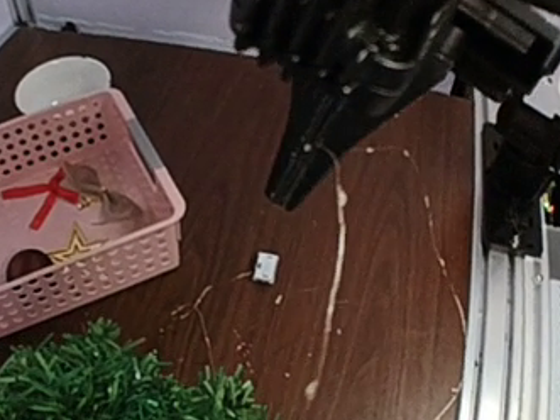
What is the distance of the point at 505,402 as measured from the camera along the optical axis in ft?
1.552

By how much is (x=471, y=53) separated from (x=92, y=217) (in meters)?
0.485

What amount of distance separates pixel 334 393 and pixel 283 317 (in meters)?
0.087

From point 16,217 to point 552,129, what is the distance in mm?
562

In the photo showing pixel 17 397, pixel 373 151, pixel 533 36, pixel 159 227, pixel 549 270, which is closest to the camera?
pixel 533 36

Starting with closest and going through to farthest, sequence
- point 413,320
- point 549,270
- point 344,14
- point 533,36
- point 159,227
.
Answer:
point 344,14
point 533,36
point 159,227
point 413,320
point 549,270

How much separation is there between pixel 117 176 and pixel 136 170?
0.041 m

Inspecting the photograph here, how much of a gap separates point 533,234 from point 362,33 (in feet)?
1.857

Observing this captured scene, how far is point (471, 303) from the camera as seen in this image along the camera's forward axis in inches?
21.17

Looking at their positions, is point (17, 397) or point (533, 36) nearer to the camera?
point (533, 36)

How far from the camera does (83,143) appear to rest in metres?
0.620

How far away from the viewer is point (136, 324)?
1.661ft

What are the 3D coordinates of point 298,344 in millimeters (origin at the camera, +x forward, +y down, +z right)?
(503, 120, 18)

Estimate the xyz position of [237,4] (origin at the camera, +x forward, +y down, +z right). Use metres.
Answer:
(0.095, -0.036, -0.007)

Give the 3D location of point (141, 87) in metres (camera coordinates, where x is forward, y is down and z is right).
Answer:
(0.729, -0.164, -0.182)

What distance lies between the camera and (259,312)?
1.713ft

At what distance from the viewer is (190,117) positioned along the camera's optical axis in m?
0.690

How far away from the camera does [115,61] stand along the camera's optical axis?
76.4cm

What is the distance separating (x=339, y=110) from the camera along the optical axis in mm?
178

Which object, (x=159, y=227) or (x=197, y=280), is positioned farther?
(x=197, y=280)

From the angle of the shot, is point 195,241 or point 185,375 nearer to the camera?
point 185,375

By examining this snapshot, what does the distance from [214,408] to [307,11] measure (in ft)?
0.742

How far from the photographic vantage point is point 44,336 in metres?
0.492
